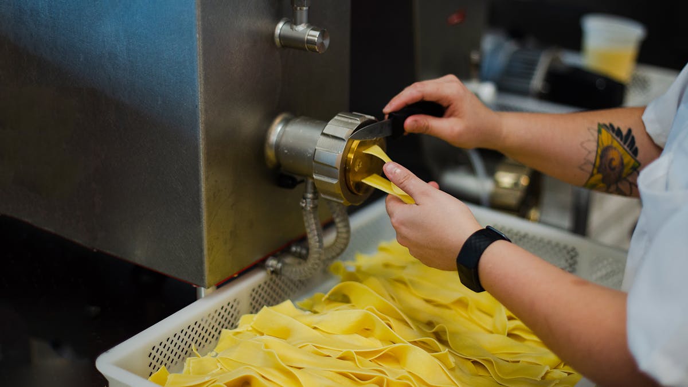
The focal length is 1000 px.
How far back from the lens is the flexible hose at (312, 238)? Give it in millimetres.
1097 millimeters or so.

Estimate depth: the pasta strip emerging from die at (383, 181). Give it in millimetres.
I'd estimate 1042 millimeters.

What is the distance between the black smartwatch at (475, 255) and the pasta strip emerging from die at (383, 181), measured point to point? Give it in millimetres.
Straight line: 174 millimeters.

